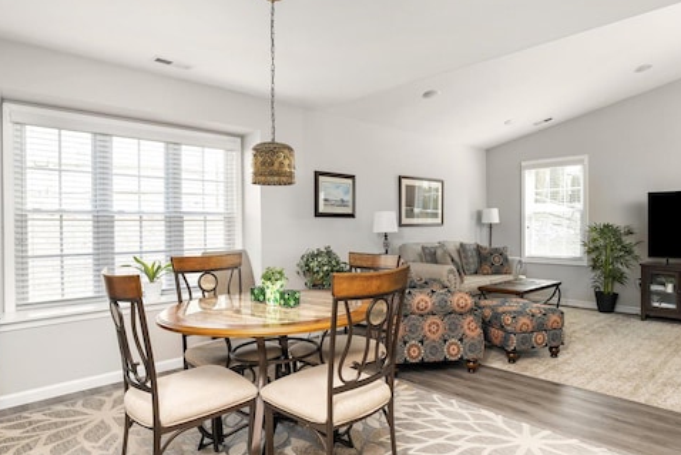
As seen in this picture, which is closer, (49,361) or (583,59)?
(49,361)

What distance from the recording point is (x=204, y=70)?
385 cm

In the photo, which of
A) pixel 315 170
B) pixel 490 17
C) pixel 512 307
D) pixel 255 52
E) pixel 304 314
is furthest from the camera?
pixel 315 170

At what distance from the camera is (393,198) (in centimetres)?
607

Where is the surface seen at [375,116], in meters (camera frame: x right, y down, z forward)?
(0.45, -1.38, 5.61)

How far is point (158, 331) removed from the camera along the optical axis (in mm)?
4099

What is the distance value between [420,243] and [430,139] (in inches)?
62.9

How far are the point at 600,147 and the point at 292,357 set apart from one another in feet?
18.9

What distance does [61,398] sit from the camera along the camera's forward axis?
3.52 metres

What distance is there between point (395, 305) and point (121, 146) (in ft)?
9.86

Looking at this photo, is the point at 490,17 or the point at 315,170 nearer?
the point at 490,17

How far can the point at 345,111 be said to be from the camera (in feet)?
17.6

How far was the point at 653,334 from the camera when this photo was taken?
4.82 metres

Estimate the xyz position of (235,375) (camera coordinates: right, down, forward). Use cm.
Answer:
(-53, 76, 236)

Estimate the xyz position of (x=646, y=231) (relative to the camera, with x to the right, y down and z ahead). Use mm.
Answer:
(4226, 58, 5889)

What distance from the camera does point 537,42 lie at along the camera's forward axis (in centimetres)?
317

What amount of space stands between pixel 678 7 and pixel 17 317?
6.01m

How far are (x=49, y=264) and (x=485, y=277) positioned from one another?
4947 mm

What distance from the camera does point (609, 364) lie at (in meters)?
3.85

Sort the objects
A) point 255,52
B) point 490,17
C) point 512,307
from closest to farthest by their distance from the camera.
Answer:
point 490,17
point 255,52
point 512,307

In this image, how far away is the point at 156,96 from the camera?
394 centimetres

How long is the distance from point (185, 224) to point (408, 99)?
2799 mm

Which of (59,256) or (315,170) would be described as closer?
(59,256)
